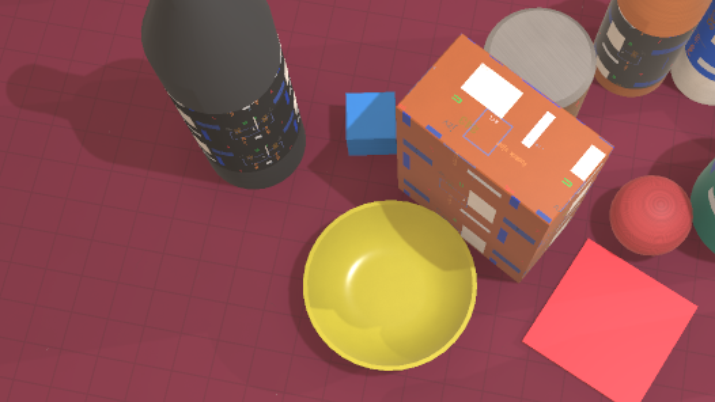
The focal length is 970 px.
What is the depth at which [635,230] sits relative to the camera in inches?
25.97

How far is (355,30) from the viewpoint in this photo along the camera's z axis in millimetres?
764

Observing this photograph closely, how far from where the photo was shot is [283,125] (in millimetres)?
652

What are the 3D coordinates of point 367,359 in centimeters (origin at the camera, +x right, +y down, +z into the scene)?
(0.7, 10.9, 66.5)

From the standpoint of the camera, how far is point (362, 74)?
2.472ft

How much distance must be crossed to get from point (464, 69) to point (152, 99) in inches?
11.15

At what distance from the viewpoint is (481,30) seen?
2.491 feet

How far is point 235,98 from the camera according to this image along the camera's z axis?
57.1cm

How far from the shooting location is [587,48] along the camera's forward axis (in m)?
0.631

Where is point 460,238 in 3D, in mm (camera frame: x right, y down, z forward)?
(72, 26, 679)

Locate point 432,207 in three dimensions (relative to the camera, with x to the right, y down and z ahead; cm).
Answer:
(5.4, 0.4, 69.8)

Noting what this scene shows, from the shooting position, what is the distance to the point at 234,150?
2.124 ft

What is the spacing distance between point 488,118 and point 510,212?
5.8 cm

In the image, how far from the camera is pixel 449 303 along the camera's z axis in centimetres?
68.6

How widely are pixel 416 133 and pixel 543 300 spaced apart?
0.605 feet
